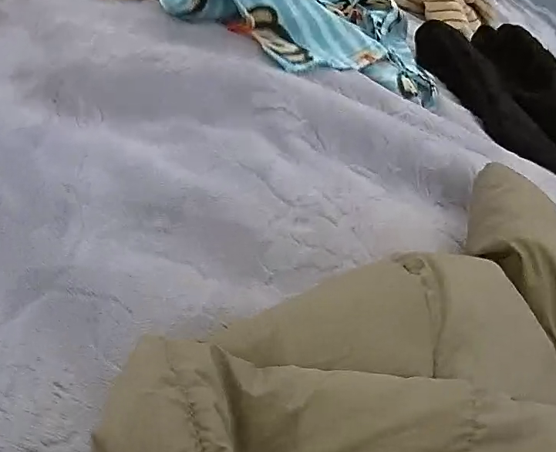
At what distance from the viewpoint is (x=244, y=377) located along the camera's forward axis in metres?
0.112

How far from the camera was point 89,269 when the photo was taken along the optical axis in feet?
0.534

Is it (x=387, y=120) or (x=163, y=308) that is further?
(x=387, y=120)

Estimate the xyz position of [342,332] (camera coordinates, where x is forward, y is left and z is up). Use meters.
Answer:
(0.144, -0.020, -0.032)

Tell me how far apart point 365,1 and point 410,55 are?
0.213ft

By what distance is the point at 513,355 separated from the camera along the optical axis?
6.28 inches

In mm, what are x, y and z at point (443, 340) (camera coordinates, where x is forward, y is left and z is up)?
(150, -56, -35)

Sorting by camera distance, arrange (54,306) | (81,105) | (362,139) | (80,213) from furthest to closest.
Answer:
(362,139) → (81,105) → (80,213) → (54,306)

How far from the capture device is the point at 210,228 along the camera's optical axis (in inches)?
7.64

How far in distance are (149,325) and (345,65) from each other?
26.9 cm

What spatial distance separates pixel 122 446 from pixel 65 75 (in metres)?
0.223

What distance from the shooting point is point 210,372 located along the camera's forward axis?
0.105 meters

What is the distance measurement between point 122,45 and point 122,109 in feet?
0.224

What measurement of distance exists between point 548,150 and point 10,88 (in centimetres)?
44.3

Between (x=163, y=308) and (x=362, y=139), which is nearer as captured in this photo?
(x=163, y=308)

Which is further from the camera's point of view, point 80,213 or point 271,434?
point 80,213

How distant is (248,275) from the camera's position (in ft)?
0.607

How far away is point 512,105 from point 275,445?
1.387 feet

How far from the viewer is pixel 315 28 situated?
0.352 m

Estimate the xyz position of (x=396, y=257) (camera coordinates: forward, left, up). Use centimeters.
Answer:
(17.8, -4.5, -1.0)

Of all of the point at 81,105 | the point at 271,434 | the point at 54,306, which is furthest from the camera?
the point at 81,105

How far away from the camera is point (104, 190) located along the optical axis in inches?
7.60

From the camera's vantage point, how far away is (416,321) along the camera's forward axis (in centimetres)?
15.3
